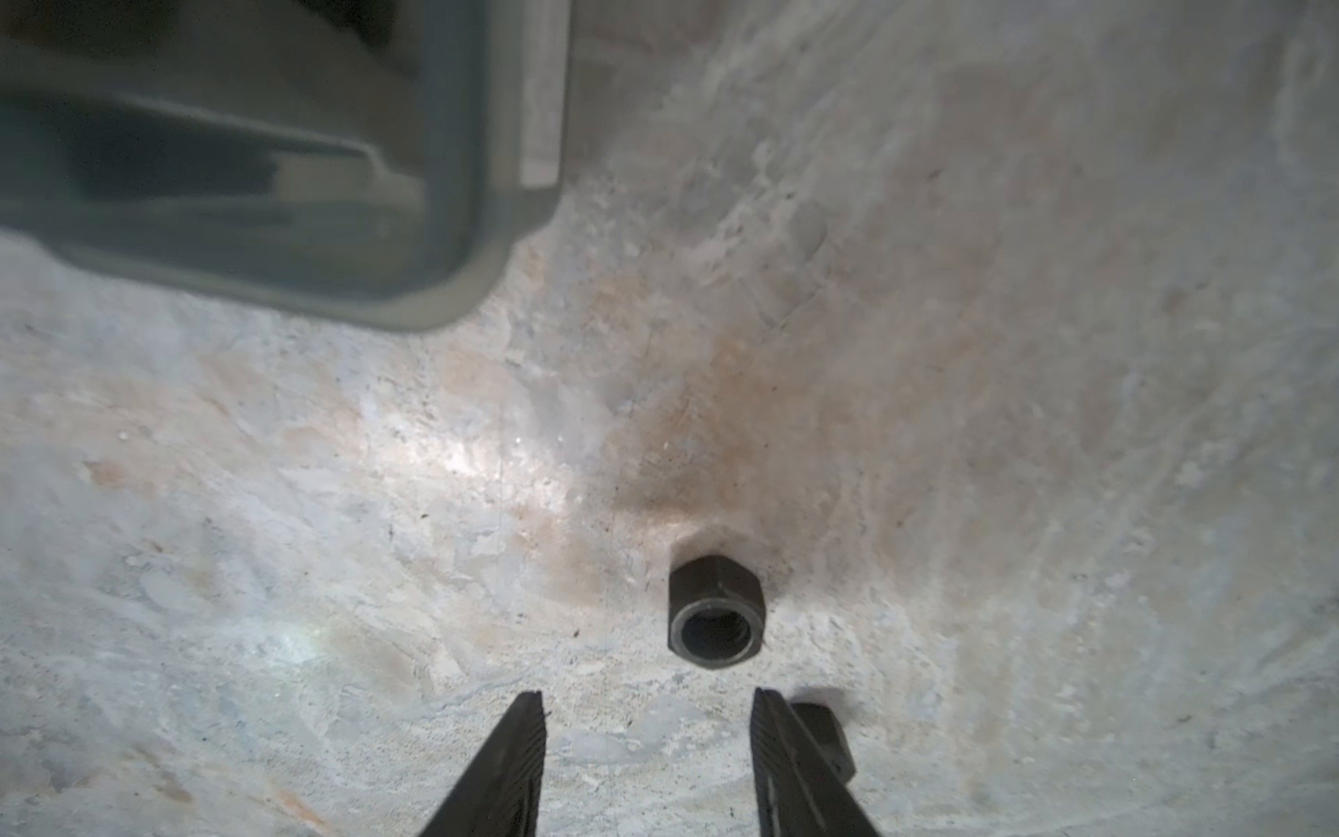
Question: Width across the black nut at (718,608), please.
Answer: Probably around 20 millimetres.

Question: What is the distance between the black nut at (718,608) and the hex nut at (816,710), measured point to point?
Answer: Just about 50 millimetres.

Question: distance camera the black nut at (718,608)
Answer: 100 millimetres from the camera.

